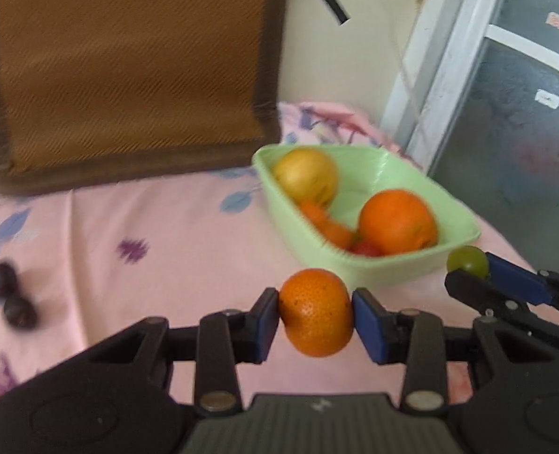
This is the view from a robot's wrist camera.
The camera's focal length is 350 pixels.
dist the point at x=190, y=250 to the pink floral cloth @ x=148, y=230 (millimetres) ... 43
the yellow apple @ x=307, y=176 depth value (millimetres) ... 296
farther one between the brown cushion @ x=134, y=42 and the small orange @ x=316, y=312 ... brown cushion
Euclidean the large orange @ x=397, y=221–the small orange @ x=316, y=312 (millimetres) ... 144
